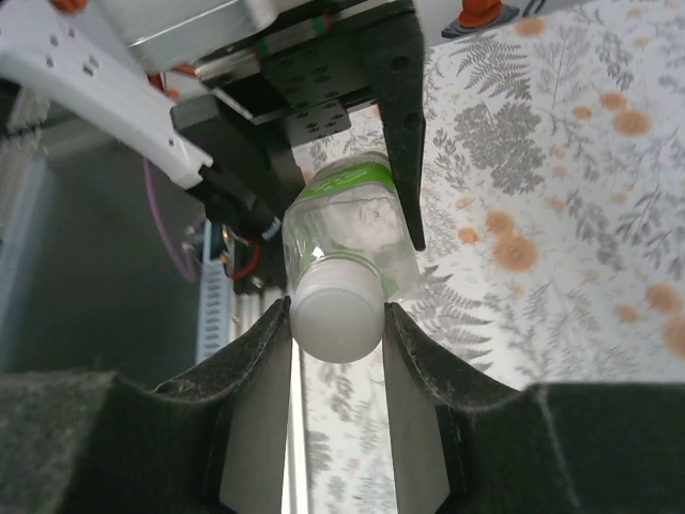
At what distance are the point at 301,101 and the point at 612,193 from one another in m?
0.424

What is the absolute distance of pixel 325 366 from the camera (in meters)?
0.468

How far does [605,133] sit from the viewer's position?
1.655ft

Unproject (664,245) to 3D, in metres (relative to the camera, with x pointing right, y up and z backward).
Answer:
(0.330, 0.010, -0.431)

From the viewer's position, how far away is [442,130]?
1.867ft

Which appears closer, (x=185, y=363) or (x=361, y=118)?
(x=185, y=363)

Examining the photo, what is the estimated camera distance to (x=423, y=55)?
0.505 feet

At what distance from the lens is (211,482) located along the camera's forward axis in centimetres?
6.2

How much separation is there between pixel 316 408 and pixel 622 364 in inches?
11.99

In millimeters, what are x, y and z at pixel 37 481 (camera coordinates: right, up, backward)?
(-22, -16, -30)

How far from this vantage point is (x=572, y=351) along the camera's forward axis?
1.345ft

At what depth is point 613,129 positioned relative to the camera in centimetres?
50.4

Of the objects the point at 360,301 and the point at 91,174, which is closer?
the point at 360,301

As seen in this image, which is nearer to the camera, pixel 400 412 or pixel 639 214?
pixel 400 412

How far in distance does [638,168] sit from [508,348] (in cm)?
26.0

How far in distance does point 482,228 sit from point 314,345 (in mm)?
398

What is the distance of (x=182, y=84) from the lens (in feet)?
2.394
